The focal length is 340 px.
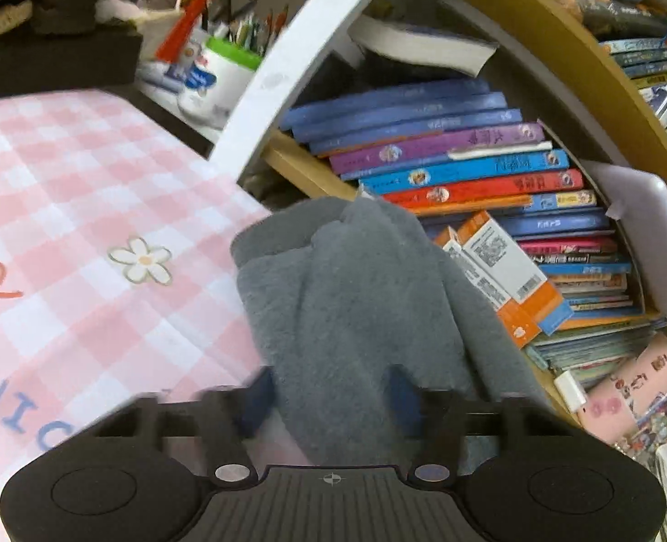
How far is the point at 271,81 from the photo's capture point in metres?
0.25

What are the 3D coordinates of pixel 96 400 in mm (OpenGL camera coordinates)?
(-91, -48, -100)

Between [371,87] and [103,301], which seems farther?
[371,87]

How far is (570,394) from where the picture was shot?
0.32m

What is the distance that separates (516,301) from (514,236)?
77 mm

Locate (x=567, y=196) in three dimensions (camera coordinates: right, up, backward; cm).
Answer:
(25.4, 8.5, -30.1)

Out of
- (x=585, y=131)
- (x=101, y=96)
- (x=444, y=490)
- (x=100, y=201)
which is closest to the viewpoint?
(x=444, y=490)

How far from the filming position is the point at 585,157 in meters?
0.31

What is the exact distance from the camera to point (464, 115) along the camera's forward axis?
304mm

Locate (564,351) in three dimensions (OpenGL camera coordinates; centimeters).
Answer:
(29.0, -9.6, -34.7)

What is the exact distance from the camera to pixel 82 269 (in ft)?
0.44

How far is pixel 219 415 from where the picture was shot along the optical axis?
80 mm

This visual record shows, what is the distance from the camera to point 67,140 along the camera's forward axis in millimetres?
189

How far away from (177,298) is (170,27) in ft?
1.40

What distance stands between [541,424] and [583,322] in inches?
13.64

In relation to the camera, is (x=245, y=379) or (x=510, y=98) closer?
(x=245, y=379)

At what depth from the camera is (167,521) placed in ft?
0.13

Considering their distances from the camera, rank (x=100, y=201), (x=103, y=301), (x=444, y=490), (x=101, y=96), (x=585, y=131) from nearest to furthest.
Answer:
1. (x=444, y=490)
2. (x=103, y=301)
3. (x=100, y=201)
4. (x=101, y=96)
5. (x=585, y=131)

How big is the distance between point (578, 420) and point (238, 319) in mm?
417

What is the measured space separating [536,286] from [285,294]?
0.25 m

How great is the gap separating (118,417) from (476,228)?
0.30m

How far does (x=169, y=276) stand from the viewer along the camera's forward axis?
17.1 centimetres

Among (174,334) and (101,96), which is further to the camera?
(101,96)
